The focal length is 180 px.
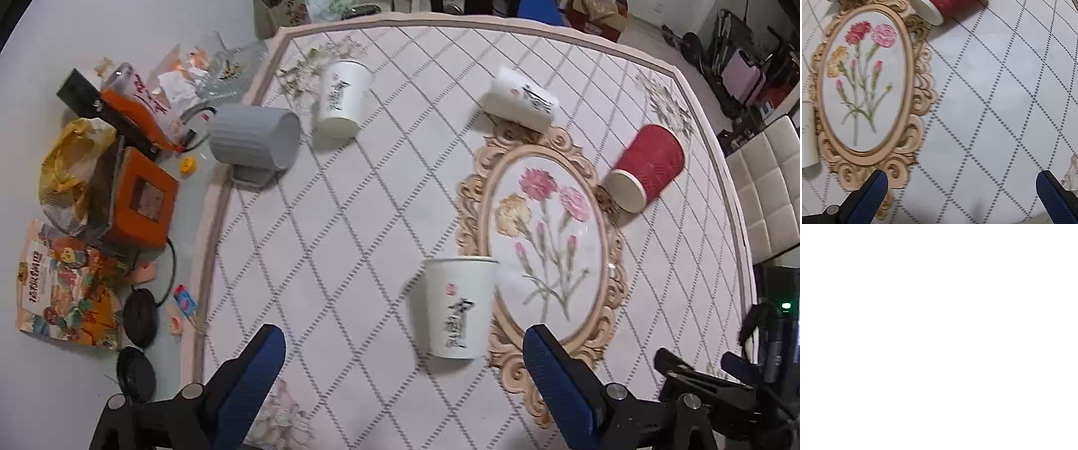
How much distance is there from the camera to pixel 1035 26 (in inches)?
9.39

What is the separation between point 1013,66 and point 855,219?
246 millimetres

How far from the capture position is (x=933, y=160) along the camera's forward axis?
8.58 inches

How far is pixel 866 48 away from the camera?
24.6 cm

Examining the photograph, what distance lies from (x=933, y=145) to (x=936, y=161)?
2.0 centimetres

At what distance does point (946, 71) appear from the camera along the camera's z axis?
0.766ft

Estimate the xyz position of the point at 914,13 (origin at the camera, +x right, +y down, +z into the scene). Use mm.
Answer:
(-45, -156, 252)

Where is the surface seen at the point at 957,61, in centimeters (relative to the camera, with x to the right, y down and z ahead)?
(2.3, -6.9, 23.5)

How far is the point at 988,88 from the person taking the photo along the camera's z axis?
0.745 ft

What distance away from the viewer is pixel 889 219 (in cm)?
20.9

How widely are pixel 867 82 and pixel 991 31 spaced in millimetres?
194

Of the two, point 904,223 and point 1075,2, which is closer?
point 904,223

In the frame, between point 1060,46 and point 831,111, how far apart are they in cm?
37.7

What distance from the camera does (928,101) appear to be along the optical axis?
8.98 inches

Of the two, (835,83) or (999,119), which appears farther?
(835,83)

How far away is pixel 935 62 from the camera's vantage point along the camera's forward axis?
9.29 inches

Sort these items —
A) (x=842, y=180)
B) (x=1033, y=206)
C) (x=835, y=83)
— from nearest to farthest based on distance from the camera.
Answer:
1. (x=1033, y=206)
2. (x=842, y=180)
3. (x=835, y=83)

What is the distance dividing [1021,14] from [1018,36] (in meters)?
0.052

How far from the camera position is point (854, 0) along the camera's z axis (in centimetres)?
26.5

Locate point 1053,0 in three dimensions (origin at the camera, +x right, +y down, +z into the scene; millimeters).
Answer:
(214, -227, 247)

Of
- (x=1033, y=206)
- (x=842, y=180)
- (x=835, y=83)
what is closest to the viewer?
(x=1033, y=206)

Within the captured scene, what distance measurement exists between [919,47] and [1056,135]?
0.758ft

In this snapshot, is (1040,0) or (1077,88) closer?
(1077,88)
